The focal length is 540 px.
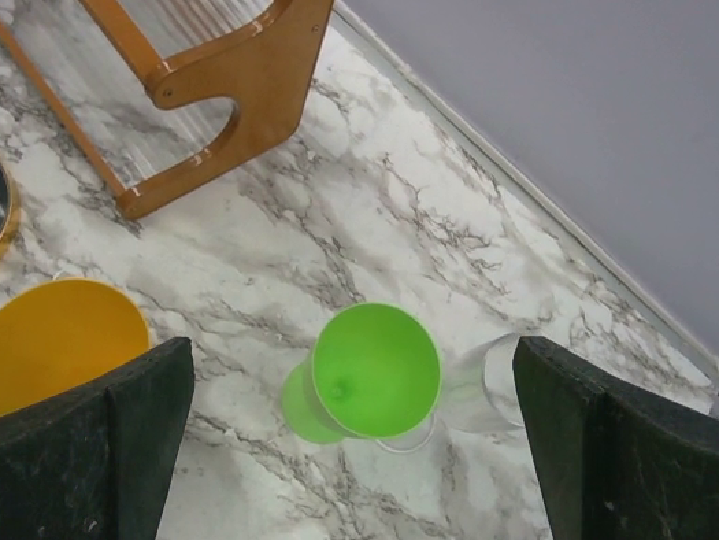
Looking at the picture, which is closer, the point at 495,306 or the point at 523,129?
the point at 495,306

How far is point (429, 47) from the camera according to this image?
1.992ft

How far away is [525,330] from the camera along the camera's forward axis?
55.4 cm

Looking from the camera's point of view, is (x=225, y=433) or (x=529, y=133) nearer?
(x=225, y=433)

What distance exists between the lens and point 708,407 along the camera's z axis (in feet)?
1.918

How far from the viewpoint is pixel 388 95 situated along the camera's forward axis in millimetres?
613

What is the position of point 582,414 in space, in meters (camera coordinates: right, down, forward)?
(0.043, 0.027, 0.100)

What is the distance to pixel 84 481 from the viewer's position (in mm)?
92

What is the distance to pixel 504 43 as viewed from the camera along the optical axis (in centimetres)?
53.9

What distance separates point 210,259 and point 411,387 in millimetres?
235

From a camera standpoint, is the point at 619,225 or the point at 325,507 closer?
the point at 325,507

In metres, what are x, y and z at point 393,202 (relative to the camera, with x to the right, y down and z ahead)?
(0.036, -0.071, 0.566)

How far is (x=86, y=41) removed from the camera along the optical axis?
534 millimetres

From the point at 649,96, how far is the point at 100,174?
1.642 feet

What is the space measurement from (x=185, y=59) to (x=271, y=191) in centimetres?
18.9

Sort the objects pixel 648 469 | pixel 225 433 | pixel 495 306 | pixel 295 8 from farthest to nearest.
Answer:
pixel 495 306 → pixel 225 433 → pixel 295 8 → pixel 648 469

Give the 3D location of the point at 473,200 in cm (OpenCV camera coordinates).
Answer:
(12.6, -7.6, 59.4)

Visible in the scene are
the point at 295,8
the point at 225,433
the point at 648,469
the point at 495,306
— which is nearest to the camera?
the point at 648,469

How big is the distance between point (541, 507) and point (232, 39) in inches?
18.69

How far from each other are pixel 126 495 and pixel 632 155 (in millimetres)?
549

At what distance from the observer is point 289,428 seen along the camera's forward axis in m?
0.461

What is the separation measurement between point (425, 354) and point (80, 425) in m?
0.272

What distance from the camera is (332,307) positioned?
508mm
